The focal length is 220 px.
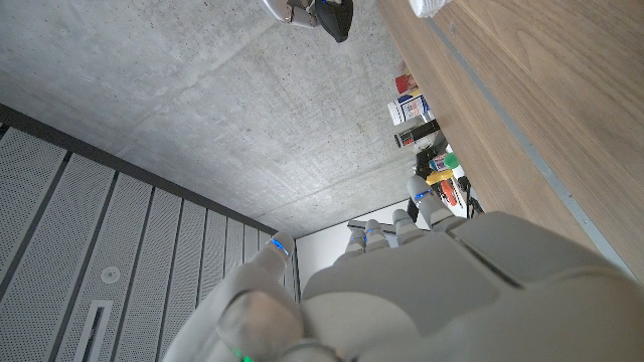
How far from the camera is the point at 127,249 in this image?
1201mm

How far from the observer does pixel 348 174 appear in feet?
6.05

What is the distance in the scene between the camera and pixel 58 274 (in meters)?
0.95

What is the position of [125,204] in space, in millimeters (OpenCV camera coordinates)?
(-1118, 65, 1261)

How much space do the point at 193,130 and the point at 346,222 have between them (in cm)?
185.2

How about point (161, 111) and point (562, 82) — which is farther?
point (161, 111)

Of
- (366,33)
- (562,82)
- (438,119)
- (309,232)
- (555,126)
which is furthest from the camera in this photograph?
(309,232)

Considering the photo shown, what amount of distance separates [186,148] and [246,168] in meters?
0.37

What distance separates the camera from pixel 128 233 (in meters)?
1.23

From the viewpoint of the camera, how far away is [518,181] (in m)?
0.31

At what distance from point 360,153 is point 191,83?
3.596ft

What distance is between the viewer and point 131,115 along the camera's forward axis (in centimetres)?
110.7

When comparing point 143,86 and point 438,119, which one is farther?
point 143,86

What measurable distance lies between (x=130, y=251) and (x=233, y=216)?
84.6 cm

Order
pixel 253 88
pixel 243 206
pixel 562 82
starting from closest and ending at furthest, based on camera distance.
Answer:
pixel 562 82, pixel 253 88, pixel 243 206

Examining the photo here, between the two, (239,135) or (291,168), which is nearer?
(239,135)

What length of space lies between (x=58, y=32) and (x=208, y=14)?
0.53 metres

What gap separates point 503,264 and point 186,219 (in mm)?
1842

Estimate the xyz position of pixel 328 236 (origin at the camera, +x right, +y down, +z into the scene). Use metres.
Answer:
(0.066, 0.493, 2.679)

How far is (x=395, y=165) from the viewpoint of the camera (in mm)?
1859

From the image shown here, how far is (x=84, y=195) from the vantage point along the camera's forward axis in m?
1.11

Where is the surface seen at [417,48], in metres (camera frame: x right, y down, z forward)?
(0.238, -0.334, 0.565)

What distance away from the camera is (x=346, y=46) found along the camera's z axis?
1.00 meters
